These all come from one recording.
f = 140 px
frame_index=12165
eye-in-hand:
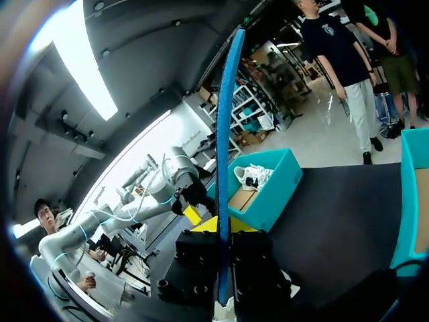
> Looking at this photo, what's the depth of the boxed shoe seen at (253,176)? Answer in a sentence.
Seen from the camera, the boxed shoe seen at (253,176) lies at a depth of 0.61 metres.
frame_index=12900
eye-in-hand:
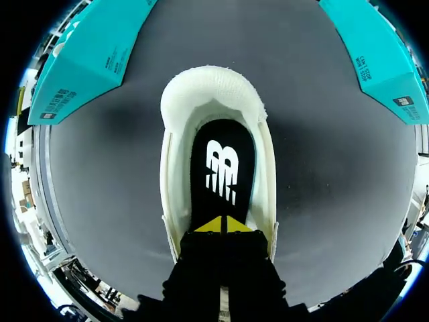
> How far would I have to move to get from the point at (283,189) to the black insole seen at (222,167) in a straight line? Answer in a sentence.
The direct distance between the point at (283,189) and the black insole seen at (222,167) works out to 0.09 metres.
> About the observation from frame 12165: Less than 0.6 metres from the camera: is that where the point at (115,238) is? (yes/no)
No.
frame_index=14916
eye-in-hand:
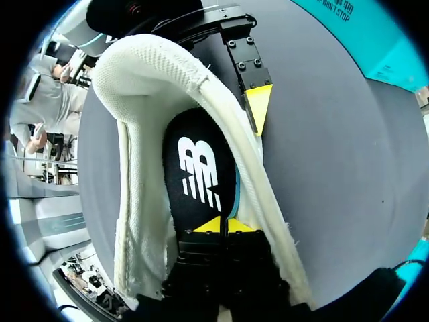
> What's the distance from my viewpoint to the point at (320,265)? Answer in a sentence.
Looking through the camera, the point at (320,265) is about 0.11 metres away.
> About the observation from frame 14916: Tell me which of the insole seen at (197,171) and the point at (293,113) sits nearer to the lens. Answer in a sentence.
Looking at the insole seen at (197,171) and the point at (293,113), what sits nearer the lens is the insole seen at (197,171).
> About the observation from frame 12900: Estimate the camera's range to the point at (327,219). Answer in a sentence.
The point at (327,219) appears at a camera distance of 0.17 metres.
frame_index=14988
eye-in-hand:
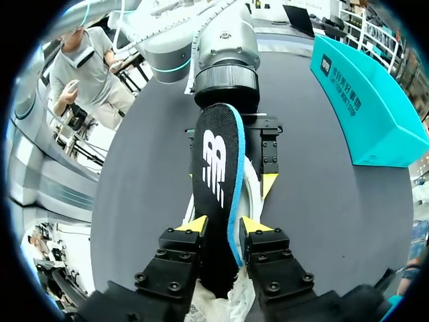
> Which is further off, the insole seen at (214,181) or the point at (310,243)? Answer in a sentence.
Between the insole seen at (214,181) and the point at (310,243), the object deeper in the scene is the point at (310,243).
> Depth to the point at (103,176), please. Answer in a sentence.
Relative to the camera, the point at (103,176) sits at a depth of 0.30 metres.
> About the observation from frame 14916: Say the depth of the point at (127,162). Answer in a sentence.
Relative to the camera, the point at (127,162) sits at a depth of 0.07 metres.
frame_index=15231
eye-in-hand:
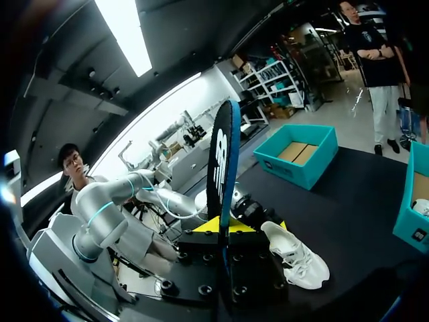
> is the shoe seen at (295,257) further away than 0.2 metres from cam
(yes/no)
Yes.
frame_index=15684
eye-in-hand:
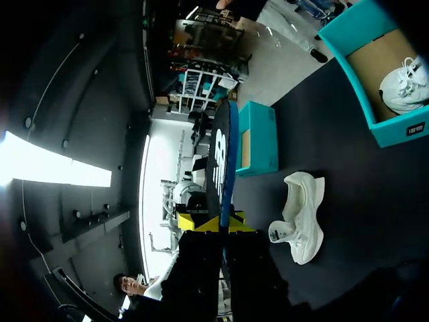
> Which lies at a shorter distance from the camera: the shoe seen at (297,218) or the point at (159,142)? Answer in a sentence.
Between the shoe seen at (297,218) and the point at (159,142), the one closer to the camera is the shoe seen at (297,218).
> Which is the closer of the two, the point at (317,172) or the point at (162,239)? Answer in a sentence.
Depth-wise, of the point at (317,172) and the point at (162,239), the nearer is the point at (317,172).
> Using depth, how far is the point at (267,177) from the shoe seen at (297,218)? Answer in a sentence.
The distance separating the point at (267,177) and the shoe seen at (297,218) is roughly 0.34 metres.
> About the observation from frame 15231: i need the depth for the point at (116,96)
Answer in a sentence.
From the lens, the point at (116,96) is about 2.88 metres away.
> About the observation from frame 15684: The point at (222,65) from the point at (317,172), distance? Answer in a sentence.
The distance of the point at (222,65) from the point at (317,172) is about 3.25 metres.
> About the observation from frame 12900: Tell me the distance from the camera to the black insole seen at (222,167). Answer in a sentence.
The black insole seen at (222,167) lies at roughly 0.12 metres from the camera.
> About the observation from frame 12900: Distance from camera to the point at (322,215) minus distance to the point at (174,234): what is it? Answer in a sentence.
Seen from the camera, the point at (322,215) lies further off than the point at (174,234) by about 0.08 metres.
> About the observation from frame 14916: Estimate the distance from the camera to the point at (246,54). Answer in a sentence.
The point at (246,54) appears at a camera distance of 0.08 metres.
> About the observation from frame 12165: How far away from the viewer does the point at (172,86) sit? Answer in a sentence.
The range from the camera to the point at (172,86) is 4.38 metres.
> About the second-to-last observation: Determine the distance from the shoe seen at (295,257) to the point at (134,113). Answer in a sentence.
Between the shoe seen at (295,257) and the point at (134,113), the distance is 5.21 metres.
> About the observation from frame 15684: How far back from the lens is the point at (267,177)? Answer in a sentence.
The distance between the lens and the point at (267,177) is 0.63 metres.
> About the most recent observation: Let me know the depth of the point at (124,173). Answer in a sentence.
The point at (124,173) has a depth from the camera of 4.06 metres.
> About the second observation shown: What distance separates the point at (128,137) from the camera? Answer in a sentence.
The point at (128,137) lies at roughly 0.17 metres from the camera.
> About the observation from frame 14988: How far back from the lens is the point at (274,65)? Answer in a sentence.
The distance between the camera and the point at (274,65) comes out to 0.36 metres.
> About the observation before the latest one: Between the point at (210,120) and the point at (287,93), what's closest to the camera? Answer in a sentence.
Of the point at (210,120) and the point at (287,93), the lower depth value goes to the point at (287,93).
